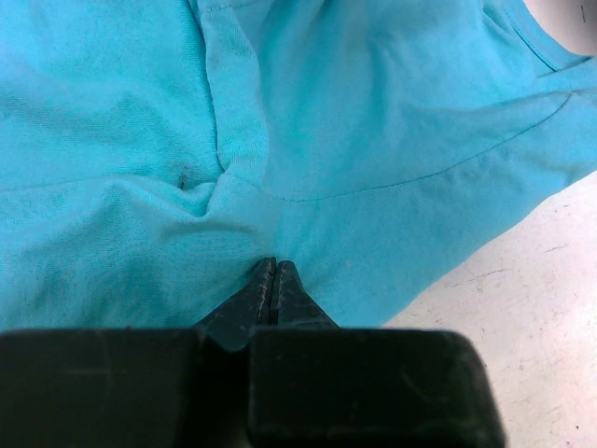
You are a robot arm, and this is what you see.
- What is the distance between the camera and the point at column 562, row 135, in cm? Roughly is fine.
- about 21 cm
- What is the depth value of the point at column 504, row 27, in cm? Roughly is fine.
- about 22 cm
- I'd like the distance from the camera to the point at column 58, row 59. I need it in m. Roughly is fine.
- about 0.15 m
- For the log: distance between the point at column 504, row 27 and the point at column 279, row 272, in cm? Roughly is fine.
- about 21 cm
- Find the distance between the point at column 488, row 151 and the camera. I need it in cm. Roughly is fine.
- about 20 cm
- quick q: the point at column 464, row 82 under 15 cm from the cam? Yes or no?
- no
